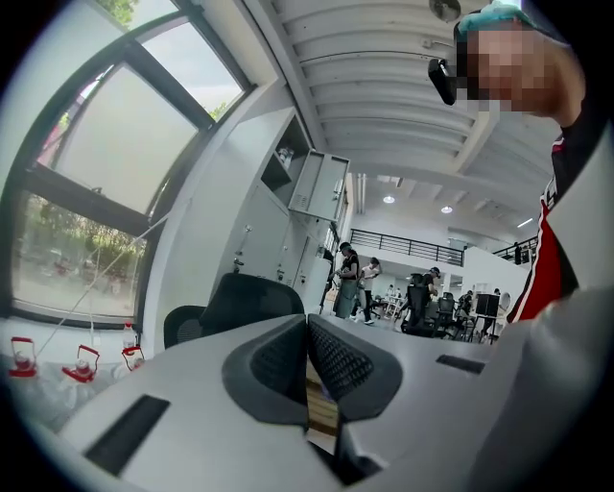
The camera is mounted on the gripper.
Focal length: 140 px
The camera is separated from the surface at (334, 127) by 1.641 metres.
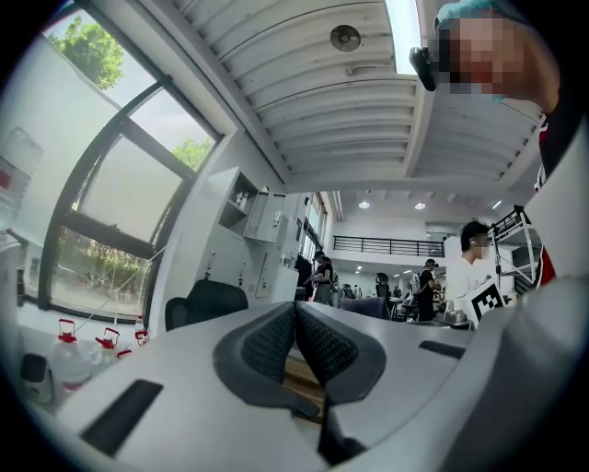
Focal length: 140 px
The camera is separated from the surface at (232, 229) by 1.158 metres.
